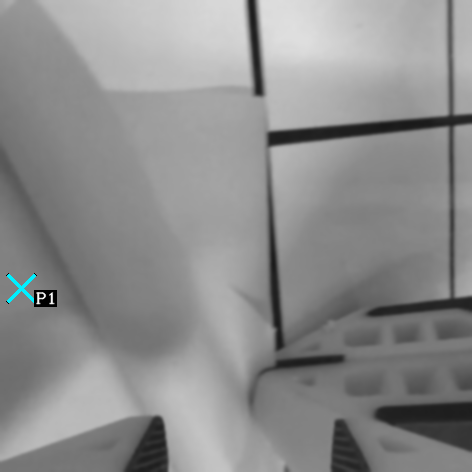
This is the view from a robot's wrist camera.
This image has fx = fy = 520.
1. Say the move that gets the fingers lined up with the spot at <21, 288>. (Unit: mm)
44 millimetres to the left and 21 millimetres up.
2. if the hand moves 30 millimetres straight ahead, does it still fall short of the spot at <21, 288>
Nope
